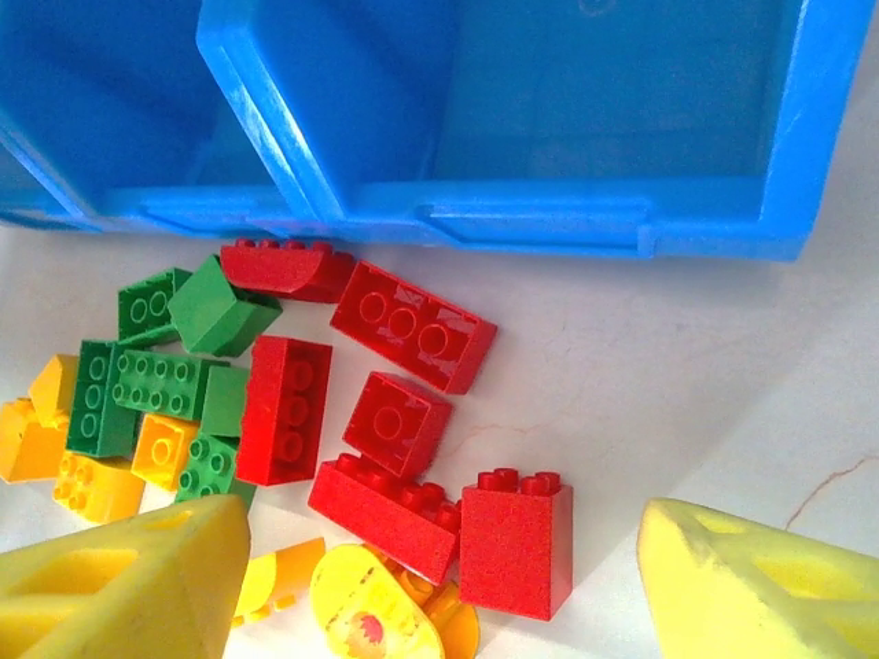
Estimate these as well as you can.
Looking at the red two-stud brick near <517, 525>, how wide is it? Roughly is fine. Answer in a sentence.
It measures about 4cm.
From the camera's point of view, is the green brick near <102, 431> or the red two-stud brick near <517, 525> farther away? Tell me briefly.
Probably the green brick.
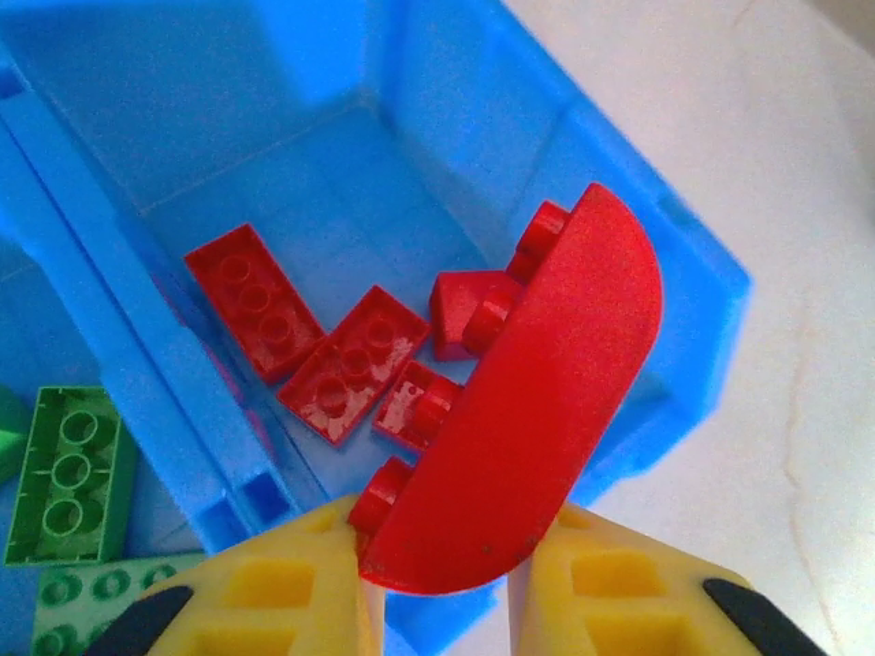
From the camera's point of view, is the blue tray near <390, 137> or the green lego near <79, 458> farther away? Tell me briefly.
Probably the blue tray.
